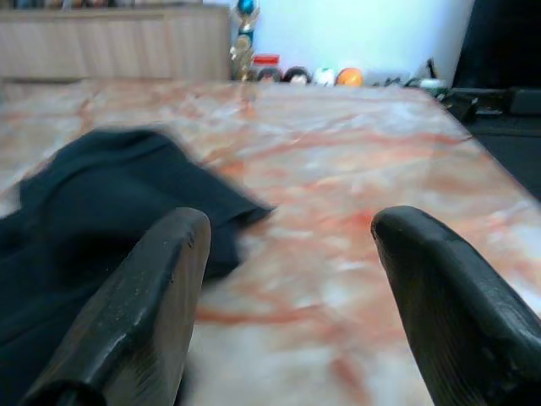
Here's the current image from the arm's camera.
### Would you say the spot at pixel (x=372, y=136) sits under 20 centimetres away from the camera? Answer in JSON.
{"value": false}

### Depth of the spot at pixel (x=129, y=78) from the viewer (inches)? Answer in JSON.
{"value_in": 36.4}

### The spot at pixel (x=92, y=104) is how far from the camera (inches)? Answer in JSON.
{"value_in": 27.5}

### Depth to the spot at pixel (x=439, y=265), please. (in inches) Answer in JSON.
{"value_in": 2.7}

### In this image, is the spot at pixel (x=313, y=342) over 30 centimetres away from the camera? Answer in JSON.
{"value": false}

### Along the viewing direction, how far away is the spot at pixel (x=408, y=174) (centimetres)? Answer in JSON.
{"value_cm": 36.8}

